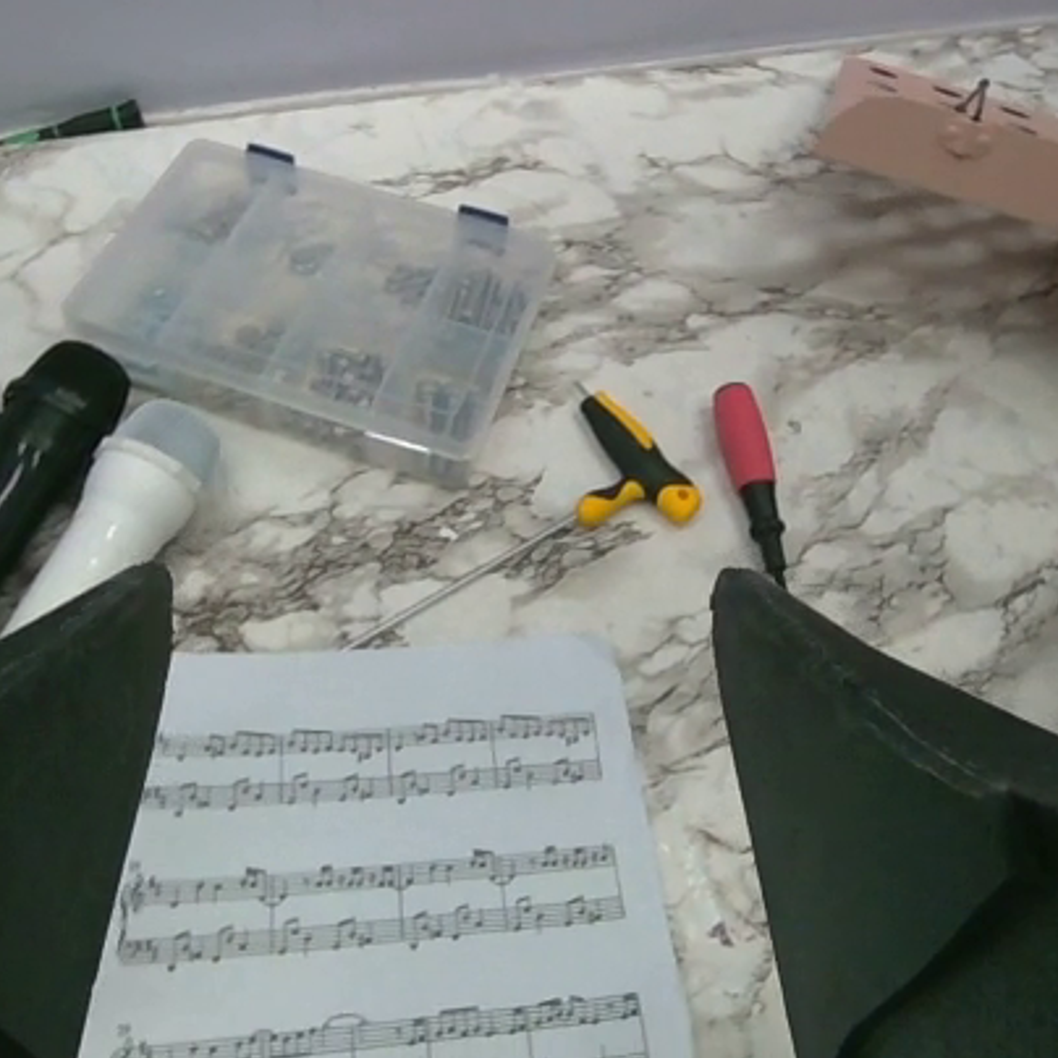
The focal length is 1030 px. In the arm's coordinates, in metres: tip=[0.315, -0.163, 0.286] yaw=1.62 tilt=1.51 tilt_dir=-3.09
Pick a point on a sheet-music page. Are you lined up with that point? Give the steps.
Sheet-music page: pixel (394, 873)
Where the gripper would land if lowered vertically: (406, 955)
Error right in the image ≈ -0.006 m
Error up in the image ≈ 0.027 m
Image right, in the arm's axes = (cos(yaw), sin(yaw)) = (cos(1.62), sin(1.62)) = (-0.049, 0.999)
Image up, in the arm's axes = (-sin(yaw), cos(yaw)) = (-0.999, -0.049)
Move = error right · image right + error up · image up = -0.006 · (-0.049, 0.999) + 0.027 · (-0.999, -0.049) = (-0.027, -0.007) m
New position = tip + move = (0.315, -0.163) + (-0.027, -0.007) = (0.288, -0.170) m
Length of the move = √((-0.027)² + (-0.007)²) = 0.028 m
Lined up (within 0.02 m)? 0.028 ≥ 0.02, so no
